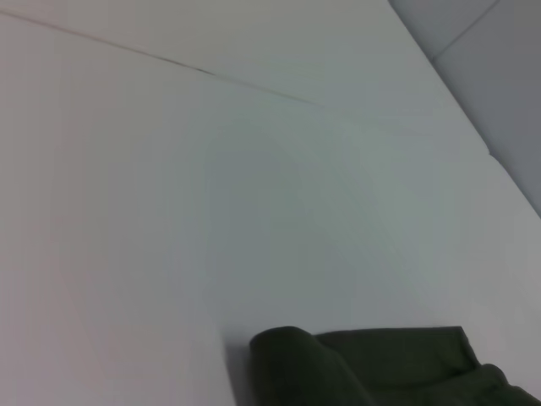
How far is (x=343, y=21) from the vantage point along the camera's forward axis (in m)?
0.683

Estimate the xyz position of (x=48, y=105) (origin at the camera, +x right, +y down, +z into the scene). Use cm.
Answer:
(-10.7, -5.0, 25.7)

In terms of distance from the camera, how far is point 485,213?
599 mm

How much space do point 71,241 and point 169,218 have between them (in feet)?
0.186

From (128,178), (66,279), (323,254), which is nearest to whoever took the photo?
(66,279)

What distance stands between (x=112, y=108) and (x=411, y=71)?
22.95 inches

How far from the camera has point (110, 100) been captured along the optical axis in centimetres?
28.9

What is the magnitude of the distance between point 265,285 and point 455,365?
6.24 inches

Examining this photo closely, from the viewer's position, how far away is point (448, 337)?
0.365 metres

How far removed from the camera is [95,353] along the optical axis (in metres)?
0.198

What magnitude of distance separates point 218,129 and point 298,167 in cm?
7.2

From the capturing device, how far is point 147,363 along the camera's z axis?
8.24 inches

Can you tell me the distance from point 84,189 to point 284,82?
10.08 inches

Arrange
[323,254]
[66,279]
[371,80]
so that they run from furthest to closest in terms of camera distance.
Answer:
[371,80]
[323,254]
[66,279]

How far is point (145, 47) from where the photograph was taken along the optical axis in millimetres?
343

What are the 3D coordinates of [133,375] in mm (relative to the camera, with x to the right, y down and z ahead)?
(-51, 66, 203)

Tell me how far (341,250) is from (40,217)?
200mm

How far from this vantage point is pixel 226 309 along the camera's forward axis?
25.4 cm

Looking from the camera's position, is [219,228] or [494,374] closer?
[219,228]

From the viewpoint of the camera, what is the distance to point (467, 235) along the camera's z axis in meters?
0.522

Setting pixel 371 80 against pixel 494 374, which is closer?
pixel 494 374

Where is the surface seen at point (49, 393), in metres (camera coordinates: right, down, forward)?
(-0.074, 0.064, 0.179)

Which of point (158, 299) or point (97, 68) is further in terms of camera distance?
point (97, 68)
